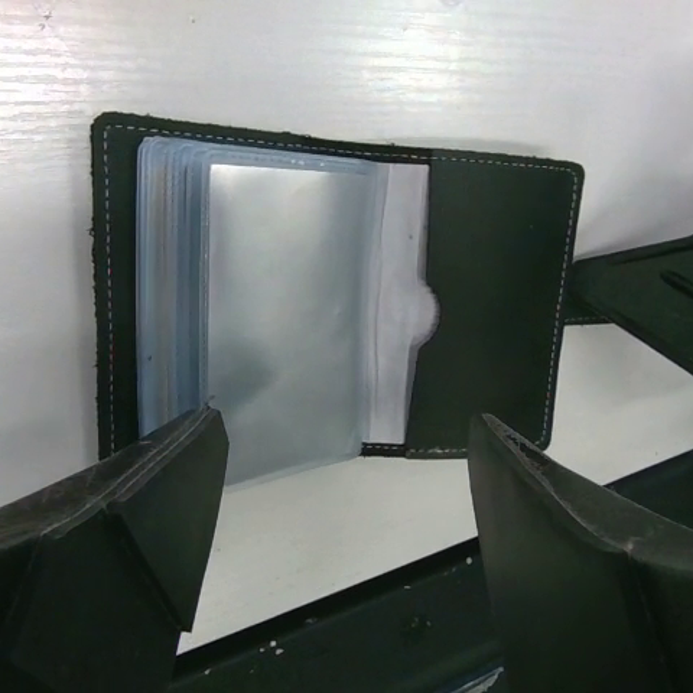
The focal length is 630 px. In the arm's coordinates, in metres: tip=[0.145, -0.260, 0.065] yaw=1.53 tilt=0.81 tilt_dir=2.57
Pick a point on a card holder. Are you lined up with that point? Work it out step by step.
Card holder: pixel (361, 260)
Going straight down, the gripper lands at: (272, 374)
Error right in the image ≈ 0.031 m
Error up in the image ≈ 0.034 m
Image right, in the arm's axes = (cos(yaw), sin(yaw)) = (cos(1.53), sin(1.53)) = (0.041, 0.999)
Image up, in the arm's axes = (-sin(yaw), cos(yaw)) = (-0.999, 0.041)
Move = error right · image right + error up · image up = 0.031 · (0.041, 0.999) + 0.034 · (-0.999, 0.041) = (-0.033, 0.032) m
Target = tip + move = (0.145, -0.260) + (-0.033, 0.032) = (0.112, -0.228) m
Length of the move = √((-0.033)² + 0.032²) = 0.046 m
Lined up (within 0.02 m)? 0.046 ≥ 0.02, so no
